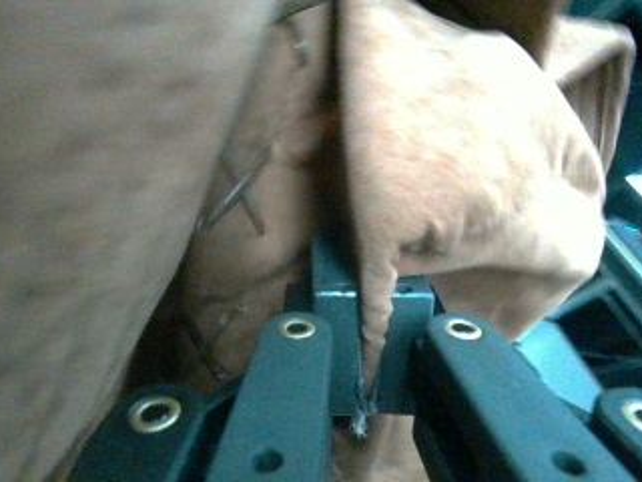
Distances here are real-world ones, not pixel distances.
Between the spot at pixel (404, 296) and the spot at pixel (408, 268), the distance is 8 mm.
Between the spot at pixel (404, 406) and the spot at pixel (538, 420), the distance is 37 mm.
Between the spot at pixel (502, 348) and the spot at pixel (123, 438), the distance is 57 mm.
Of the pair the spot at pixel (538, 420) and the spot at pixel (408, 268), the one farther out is the spot at pixel (408, 268).
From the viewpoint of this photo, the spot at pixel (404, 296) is 83 mm away.
